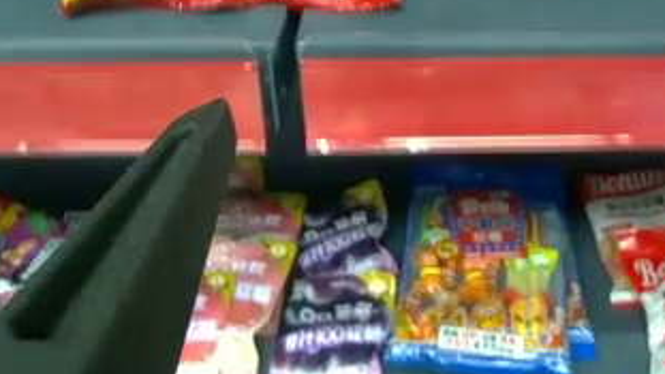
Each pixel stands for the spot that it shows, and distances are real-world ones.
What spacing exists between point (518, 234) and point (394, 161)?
0.503 feet

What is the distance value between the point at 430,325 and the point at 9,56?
15.06 inches

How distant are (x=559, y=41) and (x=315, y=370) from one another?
402 millimetres

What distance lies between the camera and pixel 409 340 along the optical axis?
1.901 ft

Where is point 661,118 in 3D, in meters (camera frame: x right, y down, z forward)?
(0.135, -0.028, 0.272)

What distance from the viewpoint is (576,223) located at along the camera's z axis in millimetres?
668

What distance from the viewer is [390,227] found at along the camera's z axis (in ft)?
2.233

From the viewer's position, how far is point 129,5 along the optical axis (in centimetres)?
32.8

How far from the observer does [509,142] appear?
0.285 meters

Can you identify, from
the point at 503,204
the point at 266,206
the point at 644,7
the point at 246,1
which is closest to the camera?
the point at 644,7

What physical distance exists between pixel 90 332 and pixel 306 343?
1.800ft

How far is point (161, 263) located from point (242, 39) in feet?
0.705

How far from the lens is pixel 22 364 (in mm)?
83

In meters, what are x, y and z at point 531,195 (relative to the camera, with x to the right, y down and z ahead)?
(0.194, 0.010, 0.667)

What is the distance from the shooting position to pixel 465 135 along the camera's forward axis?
0.287m

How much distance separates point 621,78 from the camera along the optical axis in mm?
269

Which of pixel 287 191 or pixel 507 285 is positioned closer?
pixel 507 285

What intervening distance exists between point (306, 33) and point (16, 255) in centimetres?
52.6

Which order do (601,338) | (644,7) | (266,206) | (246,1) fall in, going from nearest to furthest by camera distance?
1. (644,7)
2. (246,1)
3. (601,338)
4. (266,206)

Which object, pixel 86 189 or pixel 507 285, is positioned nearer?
pixel 507 285

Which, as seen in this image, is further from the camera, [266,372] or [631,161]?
[631,161]

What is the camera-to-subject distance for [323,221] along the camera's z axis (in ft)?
2.327

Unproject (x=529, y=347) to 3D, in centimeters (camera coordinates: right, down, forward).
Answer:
(16.1, 13.2, 56.3)
